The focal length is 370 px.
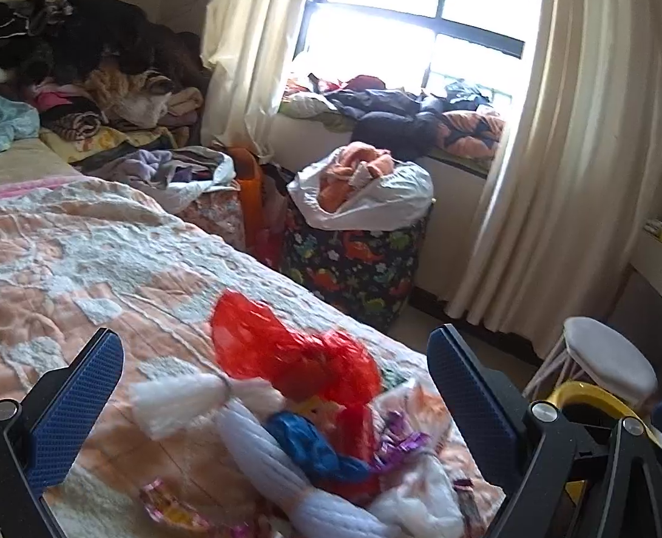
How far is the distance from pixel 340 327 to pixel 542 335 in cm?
126.7

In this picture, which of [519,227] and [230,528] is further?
[519,227]

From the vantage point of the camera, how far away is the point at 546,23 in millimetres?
965

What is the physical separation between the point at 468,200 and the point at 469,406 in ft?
4.748

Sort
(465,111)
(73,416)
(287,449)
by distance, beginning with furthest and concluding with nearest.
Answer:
1. (465,111)
2. (287,449)
3. (73,416)

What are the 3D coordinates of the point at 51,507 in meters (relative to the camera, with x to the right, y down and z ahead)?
(-0.165, 0.161, 0.150)

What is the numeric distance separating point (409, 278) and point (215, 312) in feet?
3.773

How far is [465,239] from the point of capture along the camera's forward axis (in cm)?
142.3

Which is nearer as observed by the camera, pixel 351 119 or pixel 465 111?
pixel 465 111

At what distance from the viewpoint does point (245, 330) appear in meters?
0.282

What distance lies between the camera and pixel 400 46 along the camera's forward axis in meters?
2.004

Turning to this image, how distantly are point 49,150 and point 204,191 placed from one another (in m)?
0.581

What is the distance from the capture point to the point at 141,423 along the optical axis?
22.0 centimetres

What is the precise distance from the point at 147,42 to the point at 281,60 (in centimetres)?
62.0

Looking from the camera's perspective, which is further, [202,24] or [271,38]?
[202,24]

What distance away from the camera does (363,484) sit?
0.769 ft

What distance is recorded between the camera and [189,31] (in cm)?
164.8

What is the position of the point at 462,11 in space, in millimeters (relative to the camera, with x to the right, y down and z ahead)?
(873, -1502, 1772)

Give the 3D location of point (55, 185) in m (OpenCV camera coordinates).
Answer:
(-0.542, -0.158, 0.581)

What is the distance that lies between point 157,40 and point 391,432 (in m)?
1.822

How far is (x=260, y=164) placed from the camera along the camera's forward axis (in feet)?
5.675

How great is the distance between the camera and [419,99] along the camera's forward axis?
152.5cm

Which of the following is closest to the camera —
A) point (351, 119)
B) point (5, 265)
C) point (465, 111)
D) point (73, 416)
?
point (73, 416)
